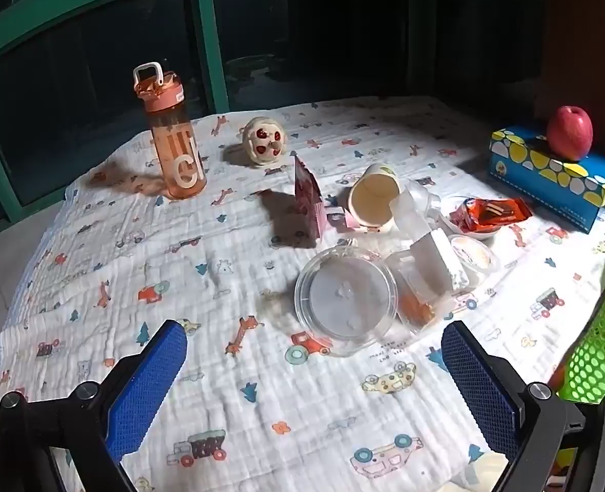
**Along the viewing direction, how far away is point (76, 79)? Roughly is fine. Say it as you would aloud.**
Fifty centimetres

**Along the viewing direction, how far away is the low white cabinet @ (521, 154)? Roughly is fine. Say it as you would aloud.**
No low white cabinet in view

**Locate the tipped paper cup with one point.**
(372, 201)

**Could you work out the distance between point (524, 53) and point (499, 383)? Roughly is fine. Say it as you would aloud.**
Eighty-three centimetres

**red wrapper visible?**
Yes

